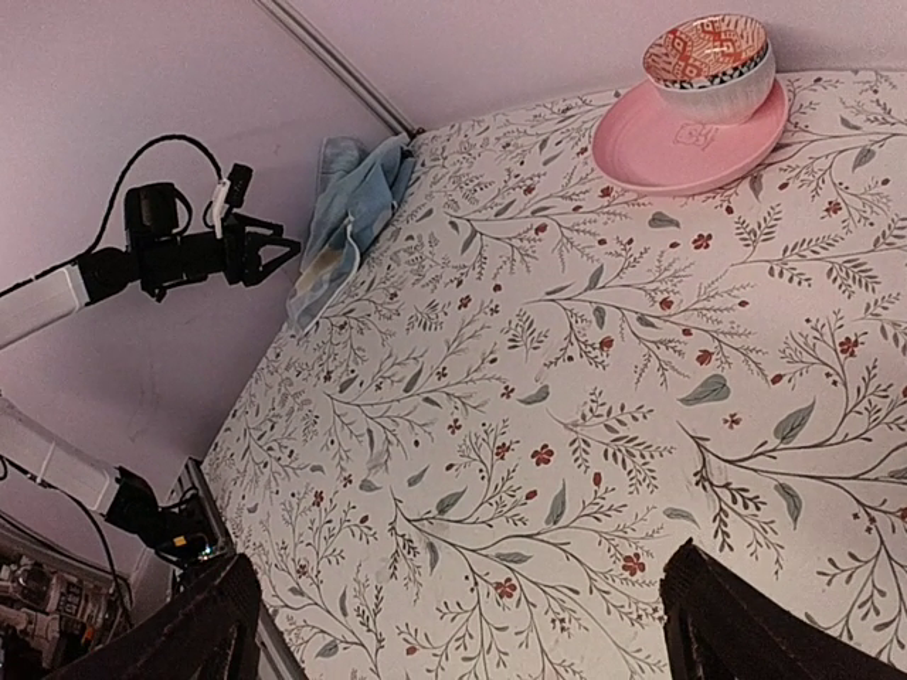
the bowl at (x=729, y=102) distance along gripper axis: 29.8cm
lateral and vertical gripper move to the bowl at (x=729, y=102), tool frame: 21.7cm right, 12.3cm up
